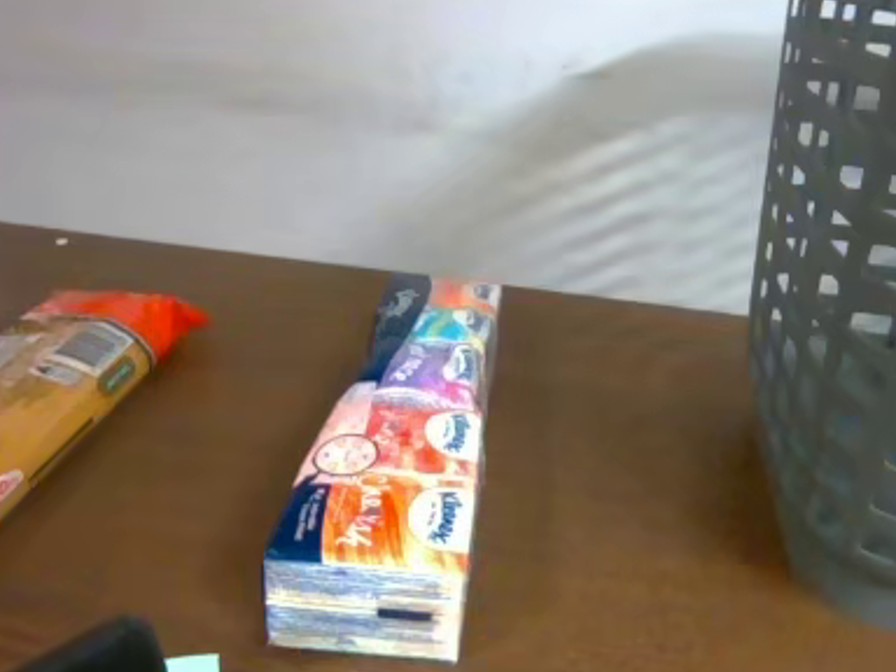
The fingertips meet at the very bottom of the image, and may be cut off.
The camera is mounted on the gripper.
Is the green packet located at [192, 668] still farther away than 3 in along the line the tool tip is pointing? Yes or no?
Yes

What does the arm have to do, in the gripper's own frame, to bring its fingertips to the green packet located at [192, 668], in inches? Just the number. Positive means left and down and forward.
4.7, 4.5, 4.2

